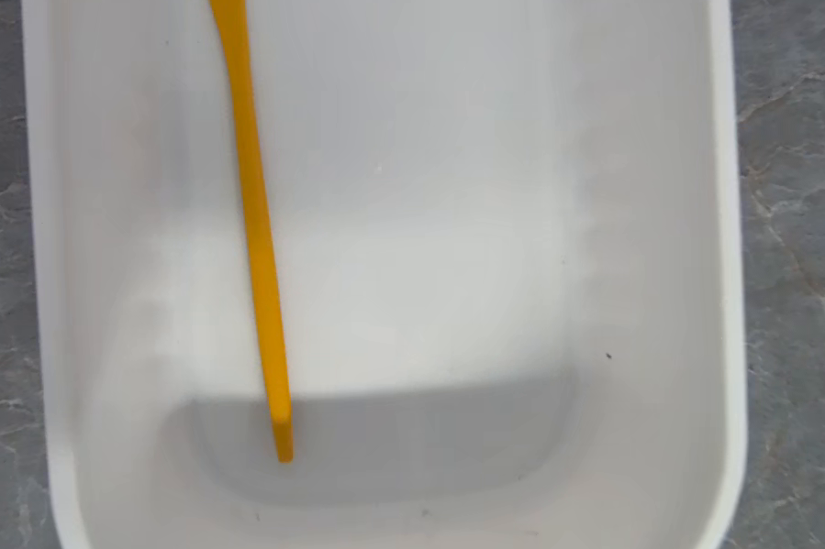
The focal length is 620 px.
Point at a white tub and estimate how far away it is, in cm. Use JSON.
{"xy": [714, 214], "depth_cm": 15.2}
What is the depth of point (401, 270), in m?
0.207
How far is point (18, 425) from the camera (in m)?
0.199
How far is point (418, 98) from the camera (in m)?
0.207
